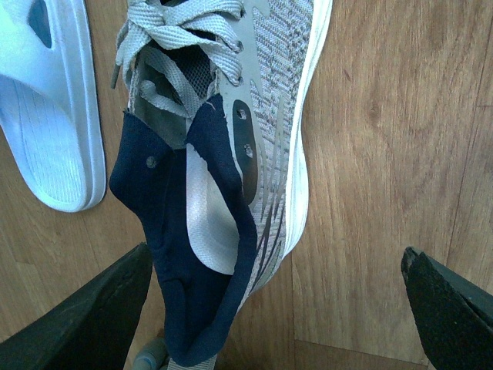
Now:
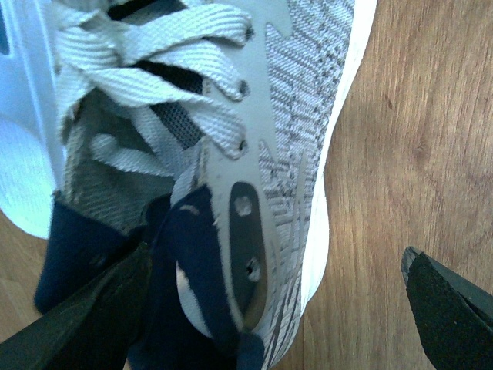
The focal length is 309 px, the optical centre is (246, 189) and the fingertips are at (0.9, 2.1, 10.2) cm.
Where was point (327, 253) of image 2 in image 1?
[308, 202]
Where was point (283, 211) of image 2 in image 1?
[267, 131]
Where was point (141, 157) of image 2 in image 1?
[170, 102]
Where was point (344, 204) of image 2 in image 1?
[319, 161]
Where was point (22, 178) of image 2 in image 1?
[49, 157]
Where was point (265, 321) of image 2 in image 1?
[257, 208]
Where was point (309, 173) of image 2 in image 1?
[286, 115]
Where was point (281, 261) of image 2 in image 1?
[267, 167]
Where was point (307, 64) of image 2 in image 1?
[281, 36]
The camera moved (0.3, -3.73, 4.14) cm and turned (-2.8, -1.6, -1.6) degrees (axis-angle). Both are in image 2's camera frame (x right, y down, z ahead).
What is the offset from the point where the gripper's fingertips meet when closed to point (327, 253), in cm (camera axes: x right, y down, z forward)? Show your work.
Match in image 1: (308, 202)
Lens distortion: small
Without the rotation = (308, 202) rotated by (2.8, 1.6, 1.6) degrees = (317, 189)
Parallax in y = 189 - 253 = -64 px
Pixels from centre = 189 - 189 = 0 px
Depth = (focal length · move down - pixels from centre · move ahead) / parallax = (309 · (-3.73) - 0 · 4.14) / (-64) = (-1152.57 - 0) / (-64) = -1152.57 / (-64) = 18.0 cm
Right of the camera = (x - centre x) · depth / focal length = (327 - 246) · 18.0 / 309 = 4.7 cm
Down from the camera = (y - centre y) · depth / focal length = (253 - 189) · 18.0 / 309 = 3.7 cm
Offset = (right, down, depth) - fingertips = (4.7, 3.7, 18.0) - (0.9, 2.1, 10.2) = (3.8, 1.6, 7.8) cm
Between the fingers? no
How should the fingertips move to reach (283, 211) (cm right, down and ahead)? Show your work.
Match in image 1: (267, 131)
Lens distortion: small
Without the rotation = (267, 131) rotated by (2.8, 1.6, 1.6) degrees = (278, 116)
Parallax in y = 116 - 211 = -95 px
Pixels from centre = 116 - 189 = -73 px
Depth = (focal length · move down - pixels from centre · move ahead) / parallax = (309 · (-3.73) - (-73) · 4.14) / (-95) = (-1152.57 - (-302.22)) / (-95) = -850.35 / (-95) = 9.0 cm
Right of the camera = (x - centre x) · depth / focal length = (283 - 246) · 9.0 / 309 = 1.1 cm
Down from the camera = (y - centre y) · depth / focal length = (211 - 189) · 9.0 / 309 = 0.6 cm
Offset = (right, down, depth) - fingertips = (1.1, 0.6, 9.0) - (0.9, 2.1, 10.2) = (0.2, -1.5, -1.2) cm
Between the fingers? no
